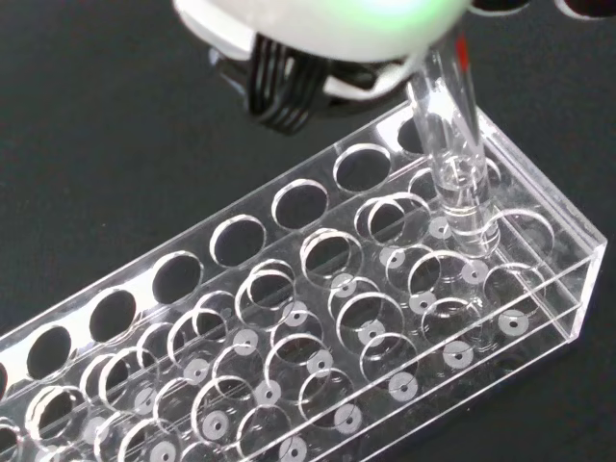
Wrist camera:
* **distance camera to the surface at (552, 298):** 19.7cm
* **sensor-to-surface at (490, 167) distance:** 18.6cm
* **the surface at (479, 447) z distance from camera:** 21.2cm
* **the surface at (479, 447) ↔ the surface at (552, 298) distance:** 6.0cm
